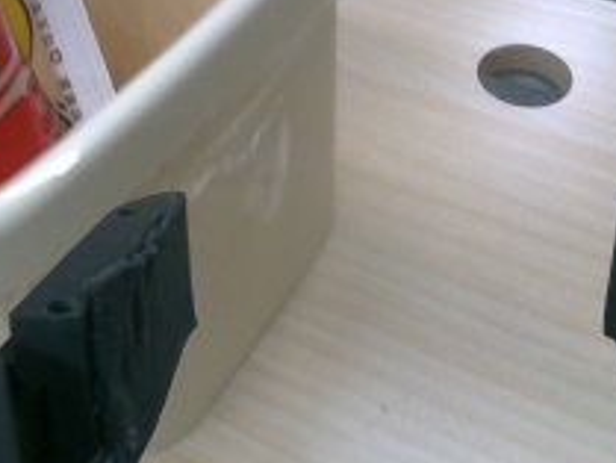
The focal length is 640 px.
The range from the camera to pixel column 331, row 122 is 23 cm.
Along the camera's viewing axis, pixel column 28, row 361 is 7 cm out.
Of pixel column 184, row 417 and pixel column 508, row 19, the one nearer the lens is pixel column 184, row 417.
The camera depth at pixel column 7, row 113 is 20 cm.
The z-distance from the camera to pixel column 608, row 39 is 34 cm.
Seen from the camera, pixel column 440, row 57 lies at a depth of 34 cm.
Straight-line distance, pixel column 7, row 113 to pixel column 608, row 39: 31 cm.
